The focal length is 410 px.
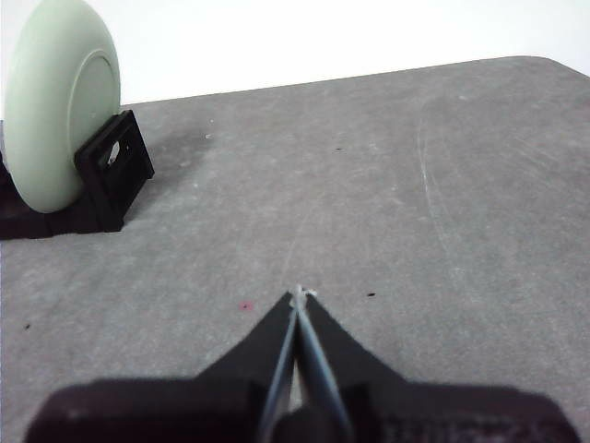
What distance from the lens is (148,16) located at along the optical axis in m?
0.652

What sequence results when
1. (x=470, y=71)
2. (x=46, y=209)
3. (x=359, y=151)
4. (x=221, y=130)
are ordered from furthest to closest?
(x=470, y=71), (x=221, y=130), (x=359, y=151), (x=46, y=209)

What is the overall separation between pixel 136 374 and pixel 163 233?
15.1 cm

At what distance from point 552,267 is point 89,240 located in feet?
1.252

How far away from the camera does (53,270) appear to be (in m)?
0.352

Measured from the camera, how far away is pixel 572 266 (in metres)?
0.289

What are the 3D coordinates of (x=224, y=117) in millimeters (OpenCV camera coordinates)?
(-116, -152, 618)

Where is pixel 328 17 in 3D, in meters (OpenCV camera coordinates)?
(0.041, -0.322, 0.661)

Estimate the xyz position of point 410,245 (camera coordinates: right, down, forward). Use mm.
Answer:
(85, 20, 327)

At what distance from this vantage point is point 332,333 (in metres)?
0.099

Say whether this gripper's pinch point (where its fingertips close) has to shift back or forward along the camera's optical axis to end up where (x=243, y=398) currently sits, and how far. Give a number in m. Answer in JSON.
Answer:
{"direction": "back", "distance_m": 0.080}

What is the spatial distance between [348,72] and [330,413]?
0.695m

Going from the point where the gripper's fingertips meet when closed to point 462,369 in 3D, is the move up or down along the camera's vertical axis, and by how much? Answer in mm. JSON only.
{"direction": "down", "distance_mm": 58}

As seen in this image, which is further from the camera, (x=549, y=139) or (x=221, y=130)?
(x=221, y=130)

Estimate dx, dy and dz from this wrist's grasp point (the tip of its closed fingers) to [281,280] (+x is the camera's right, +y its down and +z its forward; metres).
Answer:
(-0.016, 0.019, 0.177)

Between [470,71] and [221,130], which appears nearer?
[221,130]

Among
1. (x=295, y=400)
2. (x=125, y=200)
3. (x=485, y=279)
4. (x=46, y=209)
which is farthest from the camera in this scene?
(x=125, y=200)

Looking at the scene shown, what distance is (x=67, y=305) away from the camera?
314 mm

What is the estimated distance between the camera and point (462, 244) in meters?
0.320

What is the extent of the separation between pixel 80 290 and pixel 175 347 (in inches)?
4.40

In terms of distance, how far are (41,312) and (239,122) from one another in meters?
0.366

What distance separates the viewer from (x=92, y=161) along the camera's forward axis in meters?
0.360

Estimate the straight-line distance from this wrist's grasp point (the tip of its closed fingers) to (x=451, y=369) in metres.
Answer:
0.143

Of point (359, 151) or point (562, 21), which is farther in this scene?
point (562, 21)

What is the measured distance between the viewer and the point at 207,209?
40.7cm

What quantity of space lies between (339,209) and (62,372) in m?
0.243

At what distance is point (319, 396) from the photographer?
0.091 metres
